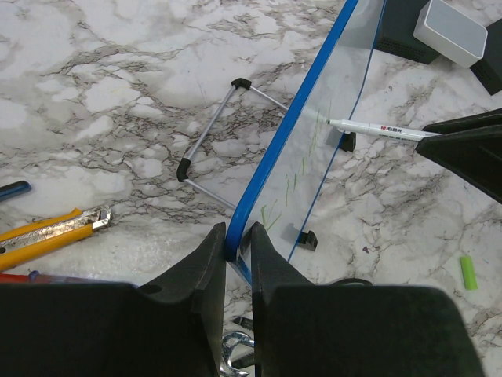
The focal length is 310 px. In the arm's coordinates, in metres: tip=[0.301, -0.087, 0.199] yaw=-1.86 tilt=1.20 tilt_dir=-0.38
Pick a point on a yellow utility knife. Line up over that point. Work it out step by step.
Yellow utility knife: pixel (30, 241)
Spot straight below the gripper: (239, 231)
Error right in the image ≈ -0.160 m
Error up in the image ≈ 0.016 m (measured parallel to the ground, though from here the point appears below the landing spot)
Image right, in the arm's axes = (cos(yaw), sin(yaw)) = (cos(-1.86), sin(-1.86)) = (-0.285, -0.958)
Image up, in the arm's axes = (-sin(yaw), cos(yaw)) = (0.958, -0.285)
Move = error right × image right + error up × image up = -0.160 × (-0.285, -0.958) + 0.016 × (0.958, -0.285) = (0.061, 0.149) m
Goal = tip + move = (0.301, -0.087) + (0.061, 0.149) = (0.362, 0.062) m
Distance to move = √(0.061² + 0.149²) = 0.161 m
Already lined up (within 0.02 m)? 0.161 ≥ 0.02, so no
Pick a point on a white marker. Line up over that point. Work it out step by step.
White marker: pixel (369, 129)
Spot straight below the gripper: (239, 231)
Error right in the image ≈ 0.103 m
Error up in the image ≈ 0.088 m
Image right, in the arm's axes = (cos(yaw), sin(yaw)) = (cos(-1.86), sin(-1.86)) = (-0.285, -0.958)
Image up, in the arm's axes = (-sin(yaw), cos(yaw)) = (0.958, -0.285)
Move = error right × image right + error up × image up = 0.103 × (-0.285, -0.958) + 0.088 × (0.958, -0.285) = (0.055, -0.124) m
Goal = tip + move = (0.301, -0.087) + (0.055, -0.124) = (0.356, -0.211) m
Distance to move = √(0.055² + (-0.124)²) = 0.136 m
Already lined up (within 0.02 m)? 0.136 ≥ 0.02, so no
